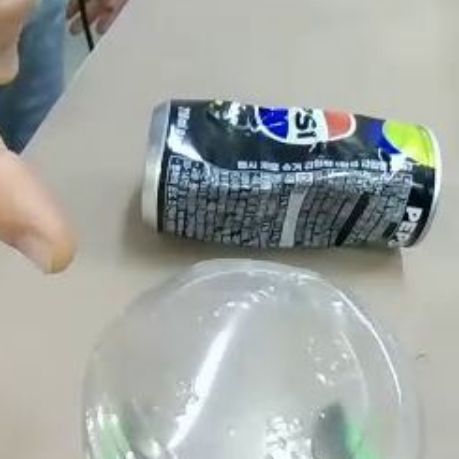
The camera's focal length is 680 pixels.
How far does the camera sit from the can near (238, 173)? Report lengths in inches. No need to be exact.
roughly 10 inches

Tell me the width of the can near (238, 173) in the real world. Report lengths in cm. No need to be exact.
roughly 5 centimetres

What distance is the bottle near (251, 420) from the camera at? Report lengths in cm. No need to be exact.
roughly 11 centimetres

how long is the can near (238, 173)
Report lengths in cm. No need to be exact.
roughly 11 centimetres

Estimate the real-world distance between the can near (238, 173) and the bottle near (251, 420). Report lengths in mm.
roughly 142 millimetres

